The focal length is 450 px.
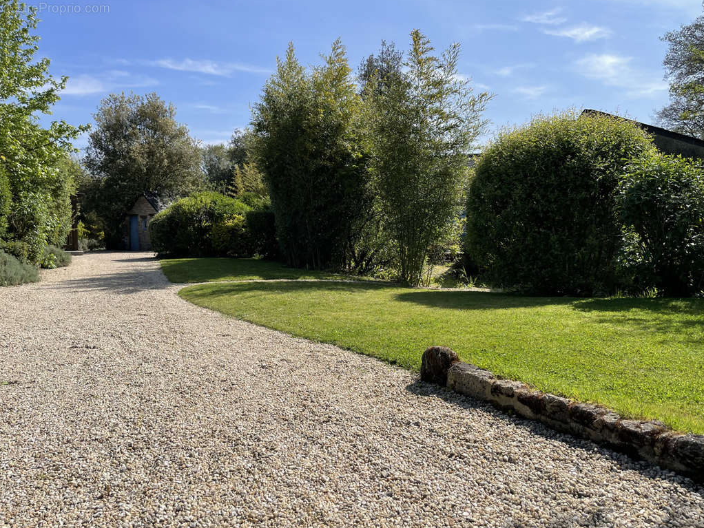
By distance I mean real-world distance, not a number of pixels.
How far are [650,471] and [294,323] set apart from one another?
4748mm

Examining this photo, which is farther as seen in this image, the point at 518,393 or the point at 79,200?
the point at 79,200

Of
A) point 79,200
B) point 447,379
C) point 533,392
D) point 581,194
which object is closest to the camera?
point 533,392

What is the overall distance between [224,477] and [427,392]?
1880 mm

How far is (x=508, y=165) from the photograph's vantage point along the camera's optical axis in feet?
28.9

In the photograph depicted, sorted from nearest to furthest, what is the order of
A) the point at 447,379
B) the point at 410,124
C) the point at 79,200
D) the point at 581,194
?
1. the point at 447,379
2. the point at 581,194
3. the point at 410,124
4. the point at 79,200

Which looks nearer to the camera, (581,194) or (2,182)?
(581,194)

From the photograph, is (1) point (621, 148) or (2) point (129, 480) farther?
(1) point (621, 148)

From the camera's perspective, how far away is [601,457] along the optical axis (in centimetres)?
268

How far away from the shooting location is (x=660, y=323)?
5.47 metres

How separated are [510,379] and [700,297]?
5577 millimetres

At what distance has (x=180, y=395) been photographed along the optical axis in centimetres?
387

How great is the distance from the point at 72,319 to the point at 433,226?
310 inches

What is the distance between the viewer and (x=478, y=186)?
9.25 m

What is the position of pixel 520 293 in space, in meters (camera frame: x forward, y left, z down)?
(8.81, -3.33, 0.58)

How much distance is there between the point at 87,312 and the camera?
7468 millimetres

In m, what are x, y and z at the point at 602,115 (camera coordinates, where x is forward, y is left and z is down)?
(9.83, -5.56, -3.29)

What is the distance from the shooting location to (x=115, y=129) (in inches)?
1355

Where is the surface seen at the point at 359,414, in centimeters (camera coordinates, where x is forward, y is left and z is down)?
(342, -6, 115)

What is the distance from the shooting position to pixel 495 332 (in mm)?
5307

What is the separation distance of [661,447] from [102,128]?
39.6 m

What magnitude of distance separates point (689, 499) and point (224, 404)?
3.08 meters

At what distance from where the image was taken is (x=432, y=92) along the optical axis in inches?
426
